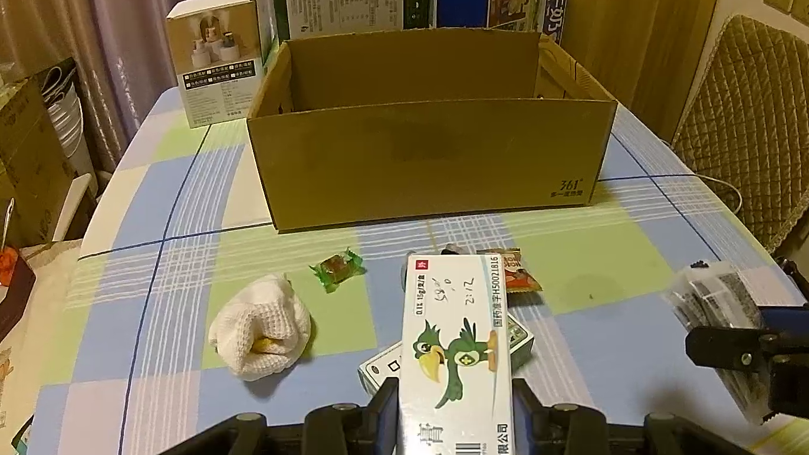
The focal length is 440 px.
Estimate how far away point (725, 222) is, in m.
0.477
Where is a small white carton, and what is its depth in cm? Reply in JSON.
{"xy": [219, 63], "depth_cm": 49.5}
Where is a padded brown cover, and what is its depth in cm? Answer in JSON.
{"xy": [770, 137], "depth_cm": 73.9}
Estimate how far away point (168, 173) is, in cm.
47.8
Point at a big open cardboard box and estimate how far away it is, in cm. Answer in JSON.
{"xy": [431, 154], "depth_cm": 38.5}
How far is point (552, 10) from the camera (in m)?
0.679
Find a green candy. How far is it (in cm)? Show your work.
Pixel: (336, 269)
Opposite edges: (319, 280), (359, 256)
Size in pixels = sqrt((359 - 319)^2 + (280 - 256)^2) = 47 px
Real size ≈ 4.2 cm
Distance = focal length * real size / size in pixels = 440 * 4.2 / 47 = 39.3 cm
